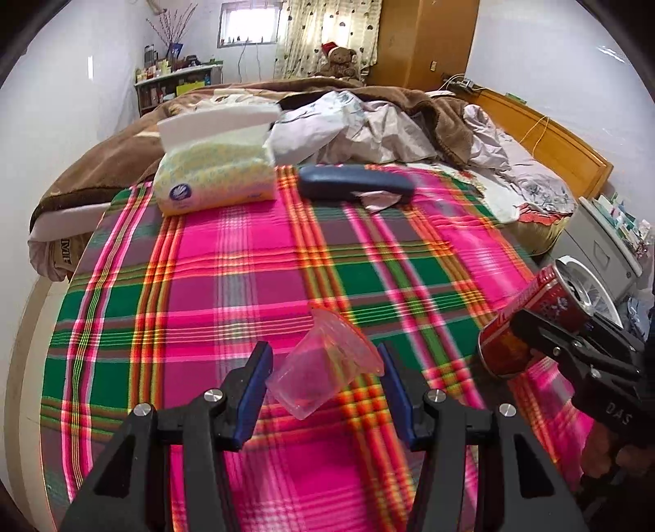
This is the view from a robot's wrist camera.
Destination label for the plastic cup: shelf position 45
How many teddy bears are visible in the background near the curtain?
One

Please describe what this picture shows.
Black robotic grippers reach over a table covered with a brightly coloured plaid cloth, on which a clear plastic cup, a pack of tissues and a dark elongated case rest, while a gripper at the right holds a red can in front of an unmade bed.

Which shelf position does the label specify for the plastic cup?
The label specifies shelf position 45.

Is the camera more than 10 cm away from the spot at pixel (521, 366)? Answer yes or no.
Yes.

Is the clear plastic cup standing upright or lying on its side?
Lying on its side

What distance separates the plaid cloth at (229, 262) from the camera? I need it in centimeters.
20.5 cm.

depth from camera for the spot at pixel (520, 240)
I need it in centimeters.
66.2 cm.

